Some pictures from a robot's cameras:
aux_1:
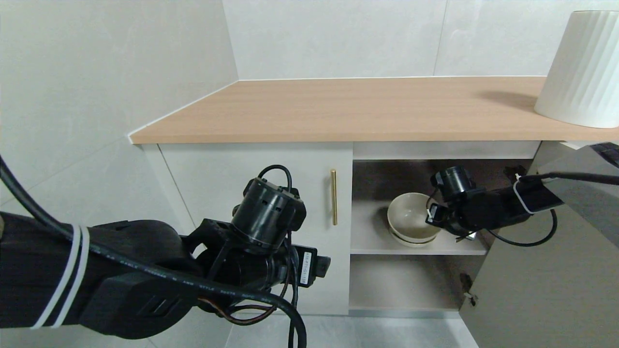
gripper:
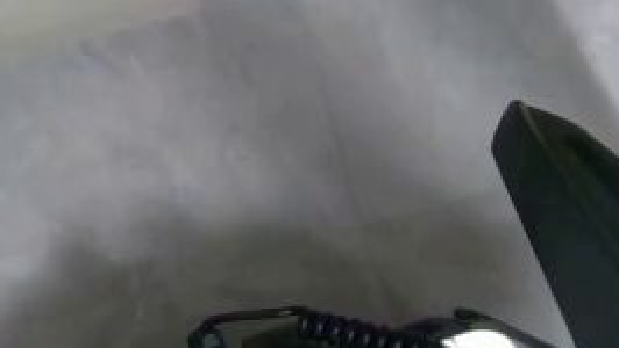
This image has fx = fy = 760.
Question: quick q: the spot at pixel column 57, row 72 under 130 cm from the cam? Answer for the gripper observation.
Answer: yep

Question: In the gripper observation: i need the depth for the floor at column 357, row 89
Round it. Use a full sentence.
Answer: The camera sees the floor at column 357, row 89 at a depth of 78 cm.

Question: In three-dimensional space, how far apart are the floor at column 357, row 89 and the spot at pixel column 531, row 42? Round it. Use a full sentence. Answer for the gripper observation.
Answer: The estimated distance from the spot at pixel column 531, row 42 to the floor at column 357, row 89 is 19 cm.

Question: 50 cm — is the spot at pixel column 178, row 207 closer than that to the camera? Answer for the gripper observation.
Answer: nope

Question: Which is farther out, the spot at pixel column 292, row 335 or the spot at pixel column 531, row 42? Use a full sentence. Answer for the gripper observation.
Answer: Between the spot at pixel column 292, row 335 and the spot at pixel column 531, row 42, the more distant from the lens is the spot at pixel column 531, row 42.

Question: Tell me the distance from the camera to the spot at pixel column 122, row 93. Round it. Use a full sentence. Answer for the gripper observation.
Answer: From the lens, the spot at pixel column 122, row 93 is about 71 cm away.

